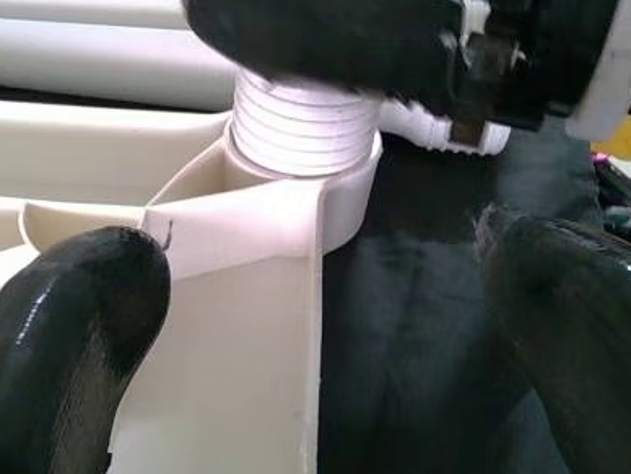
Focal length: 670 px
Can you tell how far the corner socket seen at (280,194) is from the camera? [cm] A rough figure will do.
The distance between the lens and the corner socket seen at (280,194) is 21 cm.
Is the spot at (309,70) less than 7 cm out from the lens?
no
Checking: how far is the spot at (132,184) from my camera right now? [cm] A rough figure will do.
The spot at (132,184) sits 26 cm from the camera.
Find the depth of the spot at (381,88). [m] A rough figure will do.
Measured from the camera, the spot at (381,88) is 0.18 m away.
